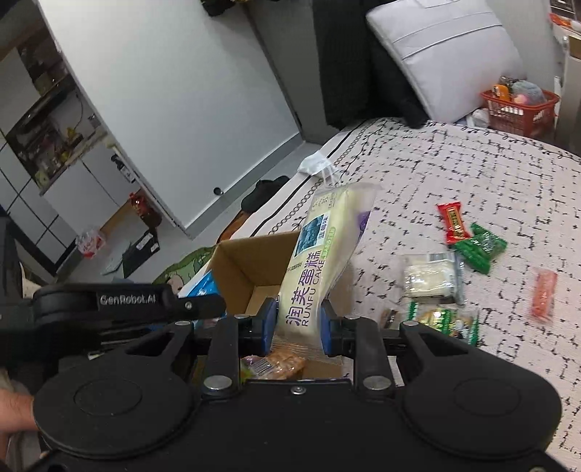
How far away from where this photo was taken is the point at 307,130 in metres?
1.557

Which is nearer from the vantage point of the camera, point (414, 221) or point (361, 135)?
point (414, 221)

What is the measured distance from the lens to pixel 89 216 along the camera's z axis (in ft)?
6.236

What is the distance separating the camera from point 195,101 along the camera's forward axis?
3.728 ft

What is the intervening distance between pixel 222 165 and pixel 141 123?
493mm

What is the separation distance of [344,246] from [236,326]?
0.243ft

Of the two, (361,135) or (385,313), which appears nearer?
(385,313)

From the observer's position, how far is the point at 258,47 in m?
1.206

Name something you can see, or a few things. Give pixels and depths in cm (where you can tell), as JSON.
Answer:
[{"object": "clear packet", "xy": [432, 278]}, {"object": "green packet", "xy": [479, 247], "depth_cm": 24.7}, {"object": "orange packet", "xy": [544, 292]}, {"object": "red bar", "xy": [452, 222], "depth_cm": 29.7}, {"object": "pale yellow Runfu cake pack", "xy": [323, 254], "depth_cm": 13.7}]

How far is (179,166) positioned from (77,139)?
1.667 metres

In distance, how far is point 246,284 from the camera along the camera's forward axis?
364 mm

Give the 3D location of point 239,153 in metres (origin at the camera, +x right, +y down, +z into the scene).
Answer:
(-0.317, -0.466, 1.405)

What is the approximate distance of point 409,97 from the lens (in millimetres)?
444

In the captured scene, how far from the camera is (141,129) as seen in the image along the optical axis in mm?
1022

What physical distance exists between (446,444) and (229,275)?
1.067 feet

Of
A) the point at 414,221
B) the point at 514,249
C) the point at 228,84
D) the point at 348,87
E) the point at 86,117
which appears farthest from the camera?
the point at 86,117

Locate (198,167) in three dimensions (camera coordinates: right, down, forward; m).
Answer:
(-0.506, -0.365, 1.285)

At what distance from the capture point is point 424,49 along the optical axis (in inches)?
15.22
